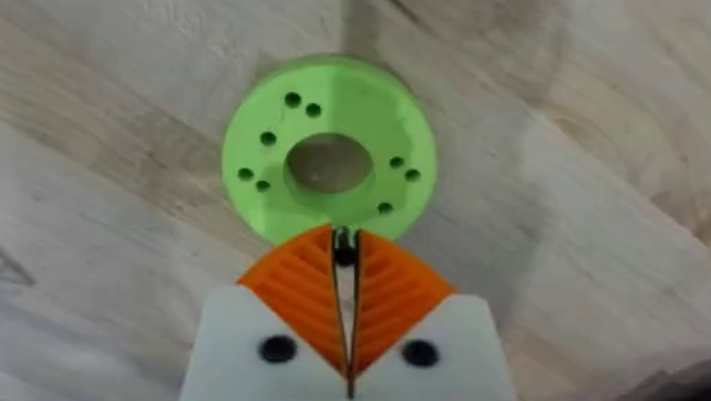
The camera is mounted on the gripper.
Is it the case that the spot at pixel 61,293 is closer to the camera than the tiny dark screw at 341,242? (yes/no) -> no
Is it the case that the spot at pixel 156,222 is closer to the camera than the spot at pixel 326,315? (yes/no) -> no
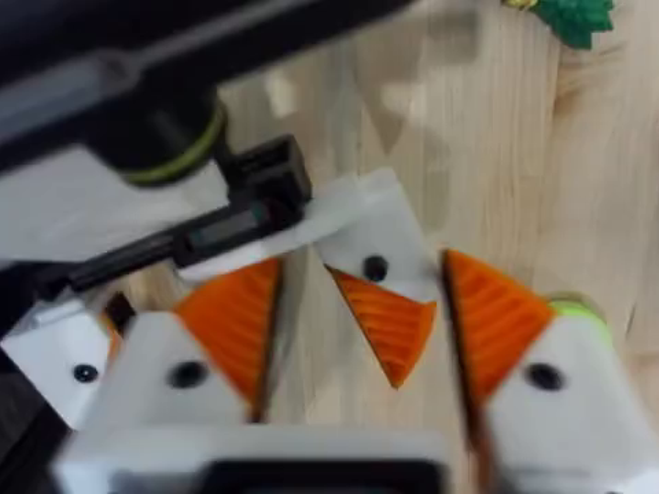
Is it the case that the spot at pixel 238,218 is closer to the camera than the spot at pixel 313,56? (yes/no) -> yes
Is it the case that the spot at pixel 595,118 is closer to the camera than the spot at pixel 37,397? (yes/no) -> yes
